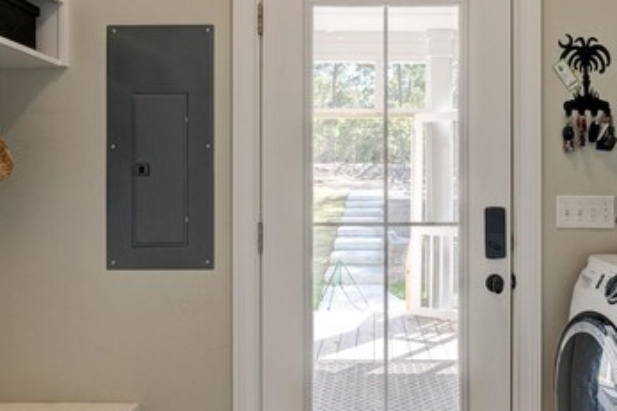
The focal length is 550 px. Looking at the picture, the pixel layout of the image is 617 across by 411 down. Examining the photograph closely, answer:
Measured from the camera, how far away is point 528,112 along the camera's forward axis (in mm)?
1740

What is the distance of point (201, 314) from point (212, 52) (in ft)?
2.92

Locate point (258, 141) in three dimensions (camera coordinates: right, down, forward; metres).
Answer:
(-0.16, -0.22, 1.90)

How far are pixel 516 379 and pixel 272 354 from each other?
2.73 ft

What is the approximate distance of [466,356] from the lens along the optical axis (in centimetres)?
181

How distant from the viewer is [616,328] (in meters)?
1.28

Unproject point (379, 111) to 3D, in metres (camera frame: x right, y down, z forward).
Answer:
(0.25, -0.32, 1.85)

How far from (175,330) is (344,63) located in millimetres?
1077

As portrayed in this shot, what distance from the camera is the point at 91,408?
1.95 m

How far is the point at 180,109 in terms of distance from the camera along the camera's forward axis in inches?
76.0

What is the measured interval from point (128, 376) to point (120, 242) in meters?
0.46

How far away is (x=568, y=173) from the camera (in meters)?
1.74

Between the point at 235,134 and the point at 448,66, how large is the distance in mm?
758

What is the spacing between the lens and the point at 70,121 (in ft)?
6.55

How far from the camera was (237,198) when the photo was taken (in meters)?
1.90

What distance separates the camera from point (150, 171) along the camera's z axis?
1956 mm

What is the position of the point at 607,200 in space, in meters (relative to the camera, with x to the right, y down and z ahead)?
(1.01, -0.02, 1.73)

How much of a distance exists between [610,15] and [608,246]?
2.59 ft
